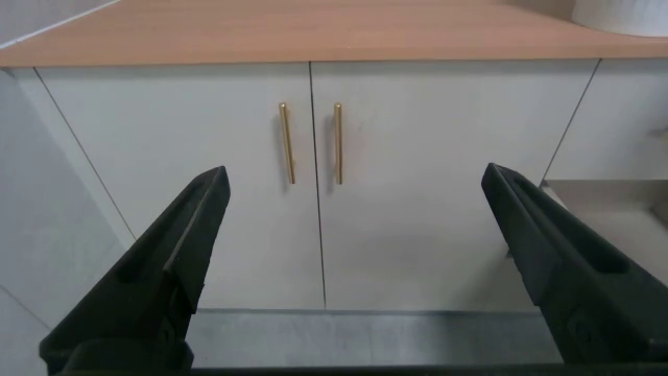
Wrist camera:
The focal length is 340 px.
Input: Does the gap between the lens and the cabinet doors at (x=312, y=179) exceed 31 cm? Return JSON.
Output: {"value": true}
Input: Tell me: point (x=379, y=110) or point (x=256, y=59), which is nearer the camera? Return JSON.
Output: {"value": "point (x=256, y=59)"}
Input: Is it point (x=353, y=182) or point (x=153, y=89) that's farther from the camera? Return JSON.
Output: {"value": "point (x=353, y=182)"}
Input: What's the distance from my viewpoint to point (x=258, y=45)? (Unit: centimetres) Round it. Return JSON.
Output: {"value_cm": 47}
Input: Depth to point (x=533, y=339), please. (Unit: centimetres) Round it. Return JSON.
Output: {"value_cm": 99}
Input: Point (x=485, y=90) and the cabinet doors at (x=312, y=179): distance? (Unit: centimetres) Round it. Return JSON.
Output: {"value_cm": 32}
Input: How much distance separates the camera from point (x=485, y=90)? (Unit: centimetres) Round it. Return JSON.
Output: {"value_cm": 51}
